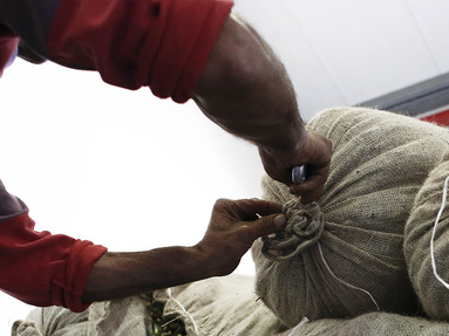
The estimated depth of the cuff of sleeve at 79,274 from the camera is 1.3 m.
